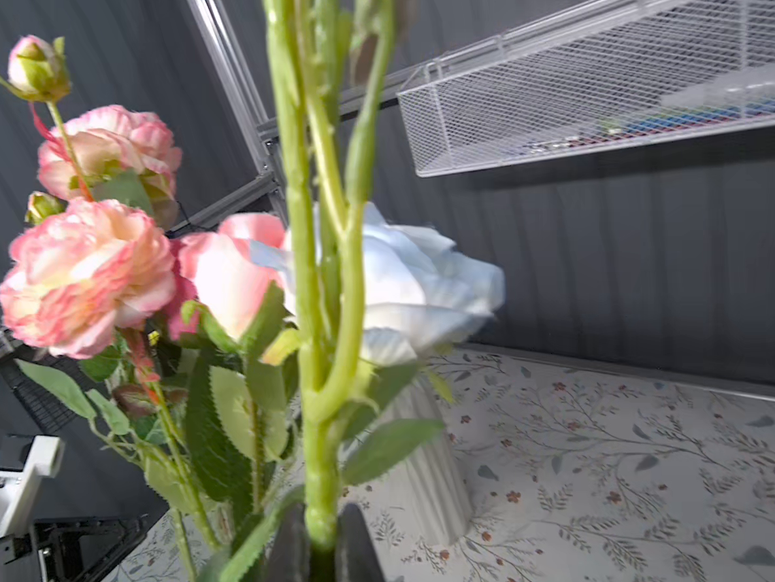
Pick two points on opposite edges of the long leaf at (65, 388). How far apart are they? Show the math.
Real span ≈ 4.7 cm
Edge pixels: (30, 362), (95, 411)
Apparent span = √((95 − 30)² + (411 − 362)²) = 81 px
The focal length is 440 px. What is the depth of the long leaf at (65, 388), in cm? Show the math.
Depth = focal length × real span ÷ apparent span = 440 × 4.7 ÷ 81 = 25.5 cm
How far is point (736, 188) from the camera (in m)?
0.484
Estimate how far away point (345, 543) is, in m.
0.079
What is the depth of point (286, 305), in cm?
18.0
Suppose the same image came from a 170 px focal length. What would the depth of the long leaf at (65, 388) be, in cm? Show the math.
Depth = focal length × real span ÷ apparent span = 170 × 4.7 ÷ 81 = 9.9 cm
